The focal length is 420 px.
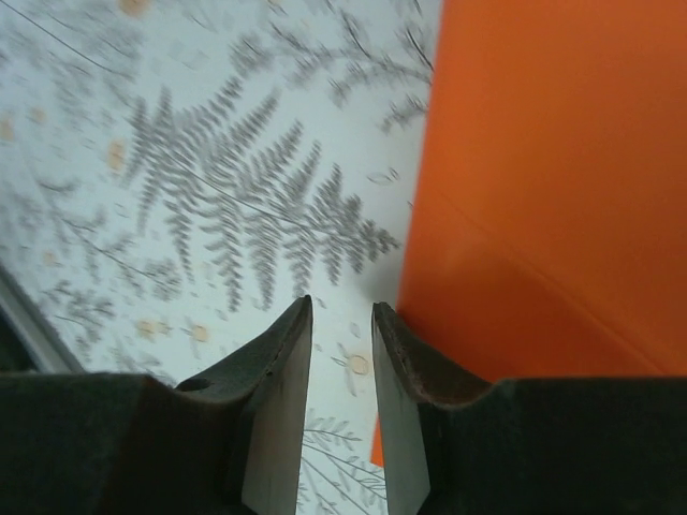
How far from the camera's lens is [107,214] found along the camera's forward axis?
0.237 meters

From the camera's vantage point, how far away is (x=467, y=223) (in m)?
0.144

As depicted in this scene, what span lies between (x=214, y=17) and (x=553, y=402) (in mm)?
208

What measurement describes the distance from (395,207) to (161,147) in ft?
0.423

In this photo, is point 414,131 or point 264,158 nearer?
point 414,131

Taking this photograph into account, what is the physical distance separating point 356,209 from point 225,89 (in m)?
0.084

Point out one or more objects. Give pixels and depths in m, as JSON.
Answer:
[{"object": "paper", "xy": [537, 161], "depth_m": 0.130}]

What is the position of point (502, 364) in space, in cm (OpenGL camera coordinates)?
(5.4, -3.7, -14.3)

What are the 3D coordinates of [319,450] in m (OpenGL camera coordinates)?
(-0.012, -0.086, -0.185)

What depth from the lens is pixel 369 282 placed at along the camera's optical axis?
165 mm

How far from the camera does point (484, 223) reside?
141 millimetres

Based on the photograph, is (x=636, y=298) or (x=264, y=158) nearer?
(x=636, y=298)

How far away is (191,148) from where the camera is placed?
0.662ft

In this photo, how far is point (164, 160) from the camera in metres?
0.211

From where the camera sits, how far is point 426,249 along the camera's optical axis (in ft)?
0.501

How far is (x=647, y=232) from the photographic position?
11.9 centimetres

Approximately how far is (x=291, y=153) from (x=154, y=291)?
0.113 metres

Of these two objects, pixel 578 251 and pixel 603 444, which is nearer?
pixel 603 444
